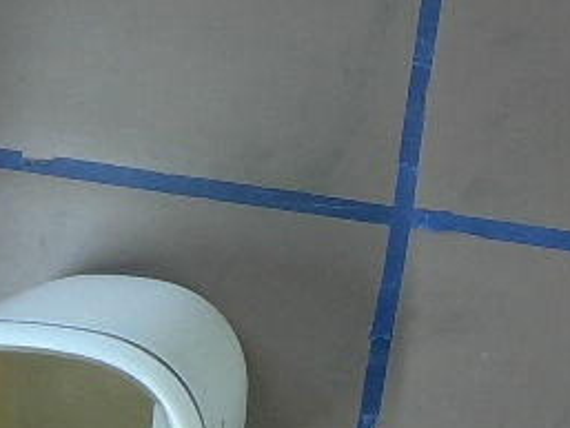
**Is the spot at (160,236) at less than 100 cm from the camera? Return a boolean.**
True

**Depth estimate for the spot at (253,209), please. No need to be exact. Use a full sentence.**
From the lens, the spot at (253,209) is about 52 cm away.

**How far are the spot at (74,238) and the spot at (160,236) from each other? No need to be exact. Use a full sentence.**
A straight line from the spot at (74,238) to the spot at (160,236) would be 4 cm long.

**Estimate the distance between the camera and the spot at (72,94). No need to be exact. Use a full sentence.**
The estimated depth of the spot at (72,94) from the camera is 53 cm.

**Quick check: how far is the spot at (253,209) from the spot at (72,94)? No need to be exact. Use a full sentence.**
The distance separating the spot at (253,209) and the spot at (72,94) is roughly 11 cm.

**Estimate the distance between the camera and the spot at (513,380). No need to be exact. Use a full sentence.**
The z-distance from the camera to the spot at (513,380) is 52 cm.

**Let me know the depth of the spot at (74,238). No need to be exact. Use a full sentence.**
The spot at (74,238) has a depth from the camera of 54 cm.

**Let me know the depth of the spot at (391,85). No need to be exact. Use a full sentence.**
From the lens, the spot at (391,85) is about 50 cm away.

